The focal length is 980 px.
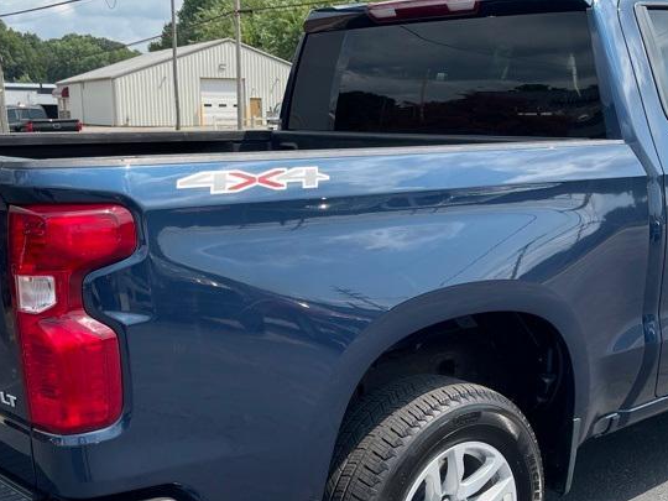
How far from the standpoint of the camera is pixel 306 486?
2.45 meters

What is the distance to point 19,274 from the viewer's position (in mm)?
2131

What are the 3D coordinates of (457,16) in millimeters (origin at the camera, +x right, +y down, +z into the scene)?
(475, -893, 3843)

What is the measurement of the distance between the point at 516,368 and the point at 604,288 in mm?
406

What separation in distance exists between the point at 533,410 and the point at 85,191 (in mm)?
1856

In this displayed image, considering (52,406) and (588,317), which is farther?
(588,317)

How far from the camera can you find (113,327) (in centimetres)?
211

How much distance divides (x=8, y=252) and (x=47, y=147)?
6.73ft

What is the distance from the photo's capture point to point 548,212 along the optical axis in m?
2.95

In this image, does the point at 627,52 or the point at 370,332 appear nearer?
the point at 370,332

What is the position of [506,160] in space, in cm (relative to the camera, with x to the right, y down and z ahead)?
(50, -26, 286)

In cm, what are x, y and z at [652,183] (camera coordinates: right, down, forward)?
(107, -22, 329)

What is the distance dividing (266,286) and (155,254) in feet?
0.93

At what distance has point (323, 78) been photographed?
14.9ft

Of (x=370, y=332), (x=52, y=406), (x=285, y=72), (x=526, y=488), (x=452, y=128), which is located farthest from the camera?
(x=285, y=72)

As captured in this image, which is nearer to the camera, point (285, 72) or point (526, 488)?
point (526, 488)

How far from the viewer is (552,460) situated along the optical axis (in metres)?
3.29

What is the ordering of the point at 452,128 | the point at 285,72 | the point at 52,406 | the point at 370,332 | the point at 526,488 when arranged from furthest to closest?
the point at 285,72 → the point at 452,128 → the point at 526,488 → the point at 370,332 → the point at 52,406

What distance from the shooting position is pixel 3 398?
227cm

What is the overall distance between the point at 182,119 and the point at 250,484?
63.8 meters

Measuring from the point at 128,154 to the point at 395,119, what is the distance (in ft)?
4.23

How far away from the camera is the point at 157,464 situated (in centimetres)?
220

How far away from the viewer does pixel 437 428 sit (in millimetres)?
2642
